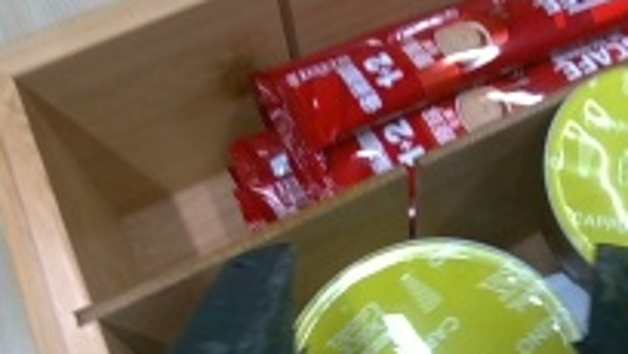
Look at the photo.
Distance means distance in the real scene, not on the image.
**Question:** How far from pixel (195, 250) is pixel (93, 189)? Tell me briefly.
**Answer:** It comes to 3.6 cm.

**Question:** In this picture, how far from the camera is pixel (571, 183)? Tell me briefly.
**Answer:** About 13.1 cm.

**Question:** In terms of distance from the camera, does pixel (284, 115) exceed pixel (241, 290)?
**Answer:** Yes.

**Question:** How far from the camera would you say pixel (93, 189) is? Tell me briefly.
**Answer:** Looks like 19.3 cm.

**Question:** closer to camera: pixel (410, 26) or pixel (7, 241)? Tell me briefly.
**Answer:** Pretty sure it's pixel (7, 241).

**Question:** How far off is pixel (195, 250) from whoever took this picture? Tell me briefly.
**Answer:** Estimated at 21.1 cm.

